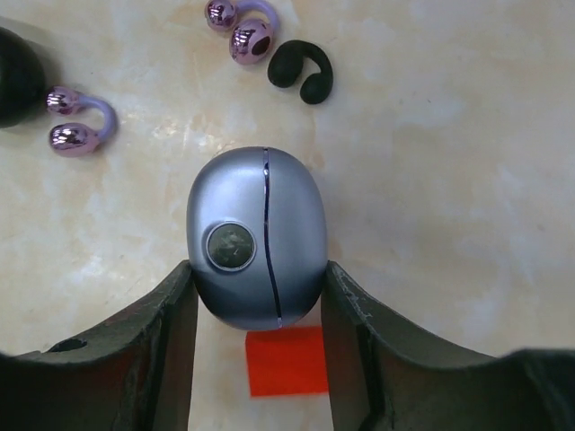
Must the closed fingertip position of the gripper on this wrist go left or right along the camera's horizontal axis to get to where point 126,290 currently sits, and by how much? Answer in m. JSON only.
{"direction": "left", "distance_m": 0.063}

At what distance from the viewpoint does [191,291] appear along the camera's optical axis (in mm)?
119

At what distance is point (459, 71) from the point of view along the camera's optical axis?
0.530 ft

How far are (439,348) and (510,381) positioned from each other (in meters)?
0.037

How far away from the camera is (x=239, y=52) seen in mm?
150

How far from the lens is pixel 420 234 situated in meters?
0.168

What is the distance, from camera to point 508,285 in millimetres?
170

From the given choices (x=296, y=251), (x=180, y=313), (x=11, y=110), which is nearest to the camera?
(x=180, y=313)

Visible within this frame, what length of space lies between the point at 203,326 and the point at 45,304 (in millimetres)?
74

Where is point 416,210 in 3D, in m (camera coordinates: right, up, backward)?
(0.055, 0.002, -0.167)

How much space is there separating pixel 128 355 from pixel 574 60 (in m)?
0.194

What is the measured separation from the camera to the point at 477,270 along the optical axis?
6.68 inches

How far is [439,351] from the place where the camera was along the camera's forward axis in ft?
0.231

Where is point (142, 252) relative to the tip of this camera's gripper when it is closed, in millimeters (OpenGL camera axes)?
(-55, 5, -21)

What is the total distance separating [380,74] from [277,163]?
0.068 meters

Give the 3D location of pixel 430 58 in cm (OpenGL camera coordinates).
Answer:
(5.9, 6.4, -16.1)

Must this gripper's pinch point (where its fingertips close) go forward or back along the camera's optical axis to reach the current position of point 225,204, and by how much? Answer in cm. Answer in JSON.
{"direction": "back", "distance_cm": 2.5}

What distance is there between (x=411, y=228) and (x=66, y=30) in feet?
0.555

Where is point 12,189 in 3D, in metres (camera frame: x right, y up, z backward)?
(-0.123, 0.012, -0.168)

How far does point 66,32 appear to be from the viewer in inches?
6.34

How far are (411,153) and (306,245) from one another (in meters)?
0.069

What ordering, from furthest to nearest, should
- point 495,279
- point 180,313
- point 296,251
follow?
point 495,279 → point 296,251 → point 180,313

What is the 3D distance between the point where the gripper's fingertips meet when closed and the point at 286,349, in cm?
3.7

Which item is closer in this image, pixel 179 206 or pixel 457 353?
pixel 457 353

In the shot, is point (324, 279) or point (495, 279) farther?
point (495, 279)

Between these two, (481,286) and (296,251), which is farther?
(481,286)

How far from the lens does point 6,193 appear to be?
0.168 metres
